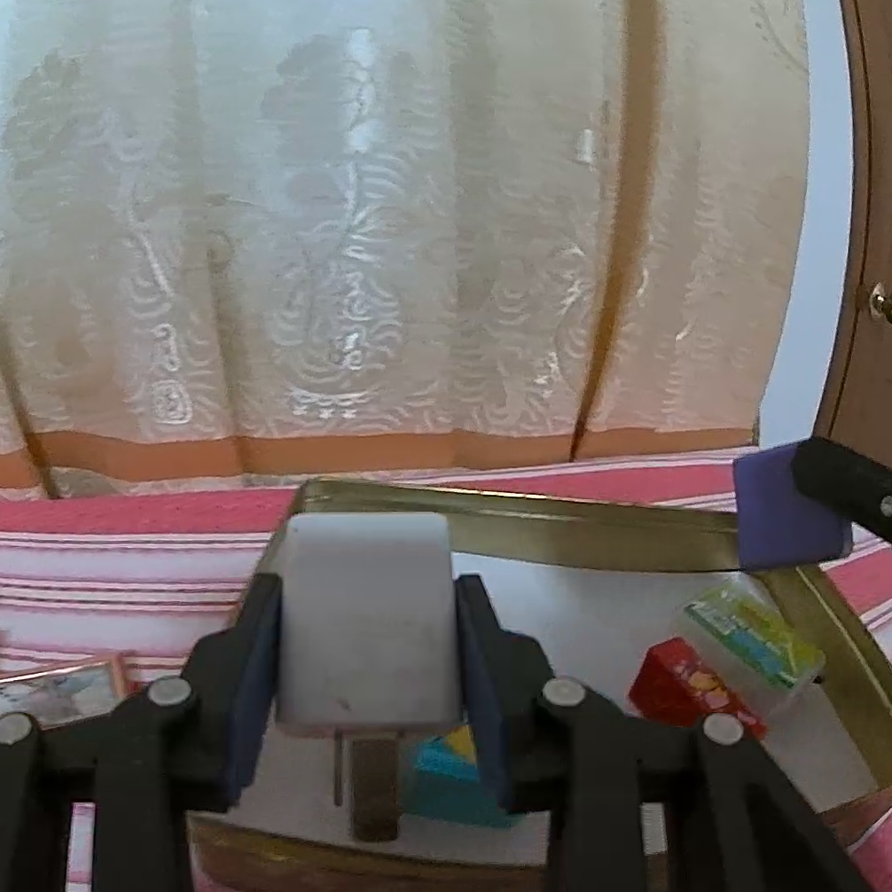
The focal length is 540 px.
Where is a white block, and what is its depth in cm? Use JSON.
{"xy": [368, 621], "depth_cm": 10.6}
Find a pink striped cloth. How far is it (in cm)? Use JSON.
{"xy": [118, 539], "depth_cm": 31.3}
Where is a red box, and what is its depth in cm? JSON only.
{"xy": [690, 685], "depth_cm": 17.2}
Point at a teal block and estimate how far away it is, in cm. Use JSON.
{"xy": [455, 778], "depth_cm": 14.5}
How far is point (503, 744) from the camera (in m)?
0.071
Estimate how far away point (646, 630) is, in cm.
24.8
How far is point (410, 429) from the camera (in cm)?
39.2
